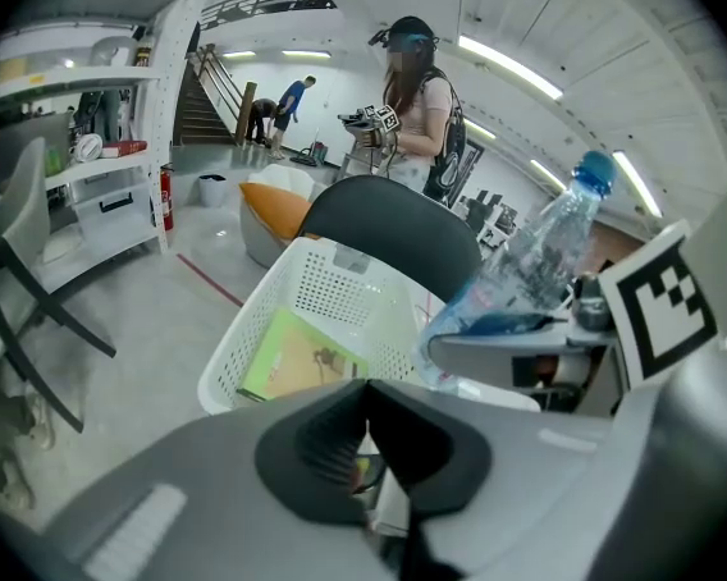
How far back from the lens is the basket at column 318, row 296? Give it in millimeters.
around 472 mm
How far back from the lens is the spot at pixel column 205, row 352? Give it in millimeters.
around 660 mm
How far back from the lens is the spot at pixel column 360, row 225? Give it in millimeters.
around 429 mm
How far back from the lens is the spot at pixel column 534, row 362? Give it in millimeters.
around 87 mm
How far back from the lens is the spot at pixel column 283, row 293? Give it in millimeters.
around 384 mm
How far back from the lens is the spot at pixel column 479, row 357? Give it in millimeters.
around 113 mm
